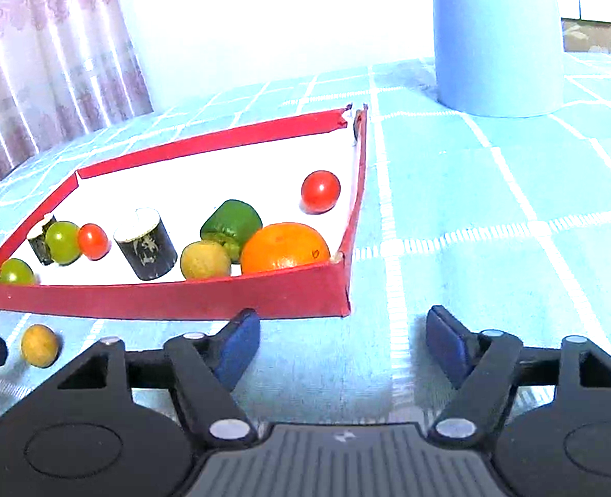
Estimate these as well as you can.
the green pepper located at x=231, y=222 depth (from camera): 22 centimetres
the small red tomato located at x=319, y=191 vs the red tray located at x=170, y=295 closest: The red tray
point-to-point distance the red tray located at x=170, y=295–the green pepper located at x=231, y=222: 6 centimetres
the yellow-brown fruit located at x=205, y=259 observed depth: 20 centimetres
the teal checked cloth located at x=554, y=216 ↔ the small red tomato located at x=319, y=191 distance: 15 centimetres
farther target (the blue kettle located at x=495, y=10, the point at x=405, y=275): The blue kettle located at x=495, y=10
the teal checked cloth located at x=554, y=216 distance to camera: 20 centimetres
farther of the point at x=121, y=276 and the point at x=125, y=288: The point at x=121, y=276
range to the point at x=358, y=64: 98 centimetres
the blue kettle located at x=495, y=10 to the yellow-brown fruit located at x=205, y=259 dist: 32 centimetres
